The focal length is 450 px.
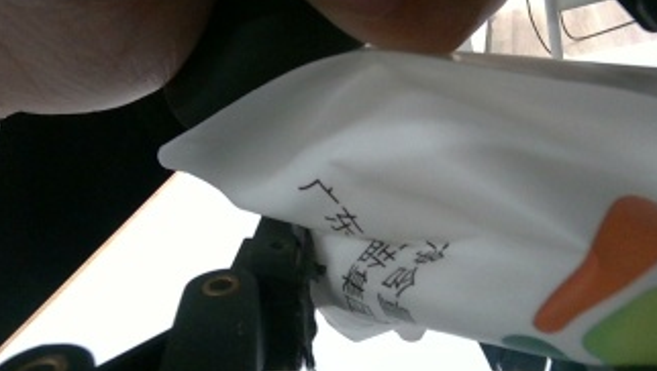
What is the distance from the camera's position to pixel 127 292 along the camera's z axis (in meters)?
0.39

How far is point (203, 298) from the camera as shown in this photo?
0.229ft

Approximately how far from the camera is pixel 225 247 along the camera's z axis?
39.0 centimetres

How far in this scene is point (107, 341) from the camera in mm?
346

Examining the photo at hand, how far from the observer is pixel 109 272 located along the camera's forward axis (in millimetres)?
434

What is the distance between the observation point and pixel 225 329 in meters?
0.06

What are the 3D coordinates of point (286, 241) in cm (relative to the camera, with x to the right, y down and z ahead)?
(-0.8, 1.1, 8.4)

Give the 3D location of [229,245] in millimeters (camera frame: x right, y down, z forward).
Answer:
(-86, 52, 390)

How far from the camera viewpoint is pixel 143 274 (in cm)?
40.7

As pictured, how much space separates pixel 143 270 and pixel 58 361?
37.8cm

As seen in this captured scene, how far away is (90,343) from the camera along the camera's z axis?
35.1cm

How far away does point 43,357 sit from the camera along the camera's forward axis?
0.203ft

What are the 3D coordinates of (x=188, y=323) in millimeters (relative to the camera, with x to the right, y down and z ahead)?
(-20, 20, 65)
